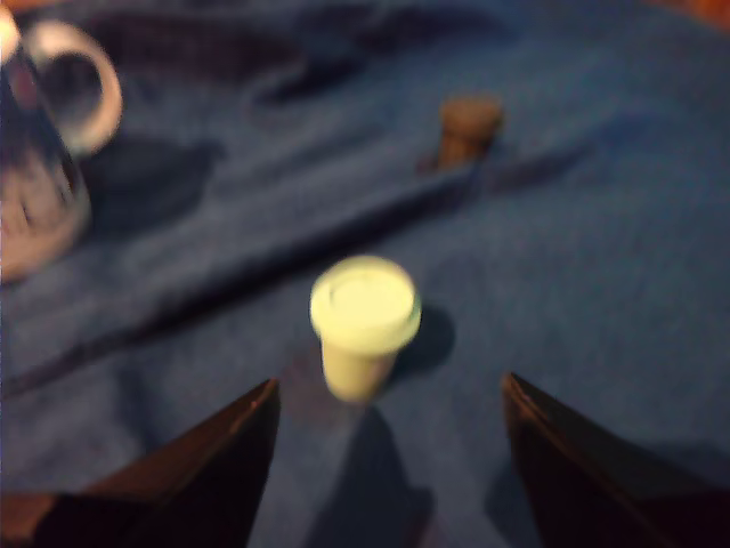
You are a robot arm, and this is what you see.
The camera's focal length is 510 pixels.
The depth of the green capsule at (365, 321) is 16.1 centimetres.
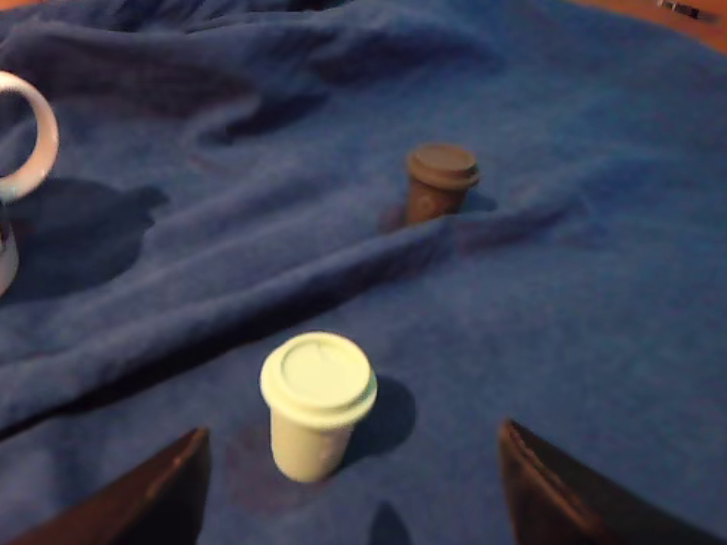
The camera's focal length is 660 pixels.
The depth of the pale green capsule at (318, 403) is 19.4 centimetres.
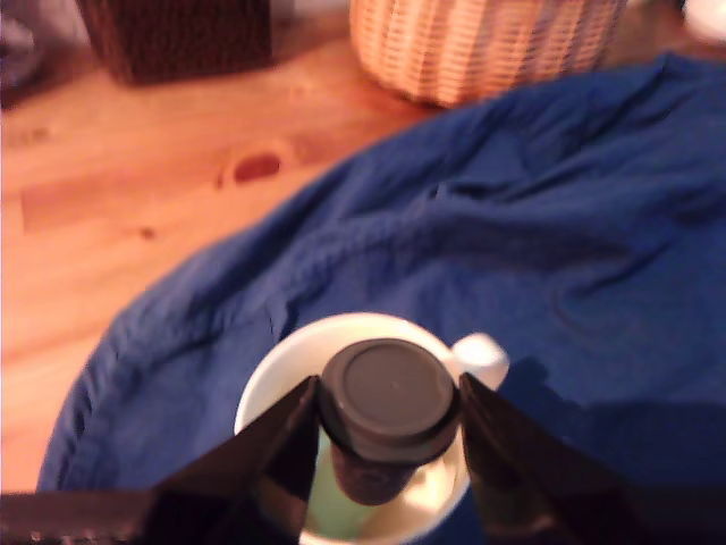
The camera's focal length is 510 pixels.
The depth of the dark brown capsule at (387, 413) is 11.9 centimetres.
